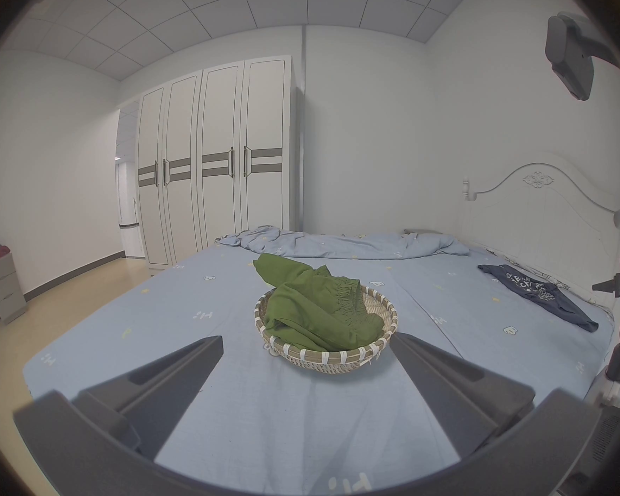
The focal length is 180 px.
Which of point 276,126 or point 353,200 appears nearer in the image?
point 276,126

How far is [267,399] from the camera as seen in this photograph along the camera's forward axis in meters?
0.218

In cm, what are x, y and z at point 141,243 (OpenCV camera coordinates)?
(-186.4, -5.2, 155.7)

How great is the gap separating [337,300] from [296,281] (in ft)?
0.475

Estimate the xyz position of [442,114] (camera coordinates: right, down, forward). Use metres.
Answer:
(1.517, -1.511, 1.496)

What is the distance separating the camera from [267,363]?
28.7 centimetres

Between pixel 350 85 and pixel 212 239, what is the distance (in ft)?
6.801

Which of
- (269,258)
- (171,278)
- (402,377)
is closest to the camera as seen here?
(402,377)

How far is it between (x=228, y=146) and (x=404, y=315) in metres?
1.555

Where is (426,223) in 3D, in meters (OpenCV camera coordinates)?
(1.358, -0.284, 1.891)

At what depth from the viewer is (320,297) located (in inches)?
16.19

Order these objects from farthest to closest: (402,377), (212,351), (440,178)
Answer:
(440,178)
(402,377)
(212,351)

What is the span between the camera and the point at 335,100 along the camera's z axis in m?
1.555

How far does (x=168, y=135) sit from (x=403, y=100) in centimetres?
237.6

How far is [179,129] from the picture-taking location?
3.870ft

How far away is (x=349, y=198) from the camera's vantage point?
6.077 feet

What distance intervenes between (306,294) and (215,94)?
1.746 meters

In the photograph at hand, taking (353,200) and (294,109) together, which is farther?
(353,200)

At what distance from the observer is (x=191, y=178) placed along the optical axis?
51.64 inches

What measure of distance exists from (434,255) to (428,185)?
1.262 m

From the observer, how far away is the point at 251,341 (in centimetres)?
33.7

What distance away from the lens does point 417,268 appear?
2.506 feet
